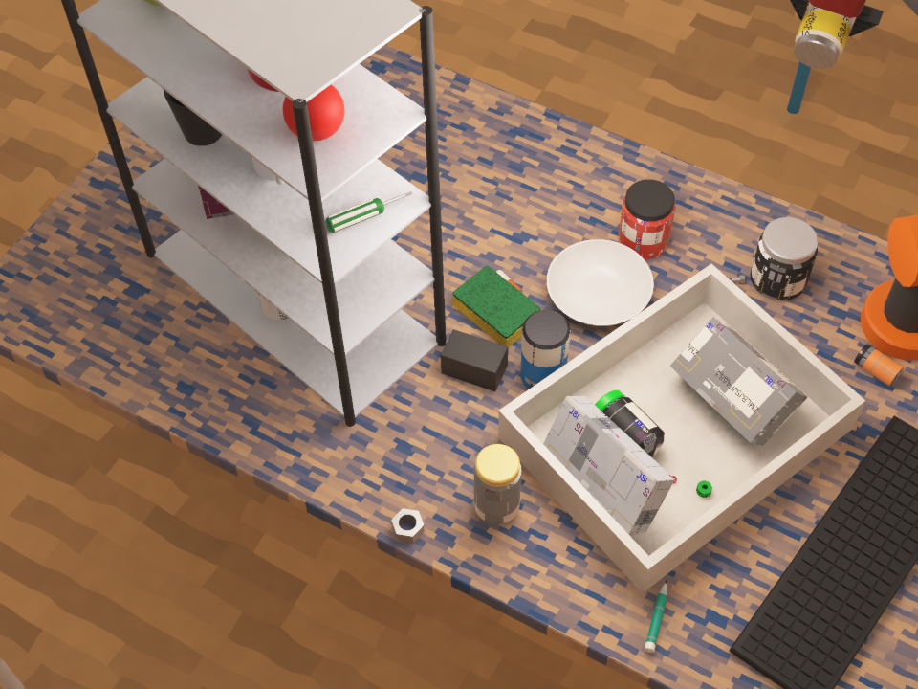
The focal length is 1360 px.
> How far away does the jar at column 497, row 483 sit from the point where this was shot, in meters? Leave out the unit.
1.74
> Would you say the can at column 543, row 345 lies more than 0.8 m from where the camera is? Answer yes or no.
Yes.
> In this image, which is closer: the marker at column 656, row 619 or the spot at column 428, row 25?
spot at column 428, row 25
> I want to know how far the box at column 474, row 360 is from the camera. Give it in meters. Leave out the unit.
1.93
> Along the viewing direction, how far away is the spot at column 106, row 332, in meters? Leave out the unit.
2.03
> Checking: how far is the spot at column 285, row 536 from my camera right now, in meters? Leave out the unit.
2.56
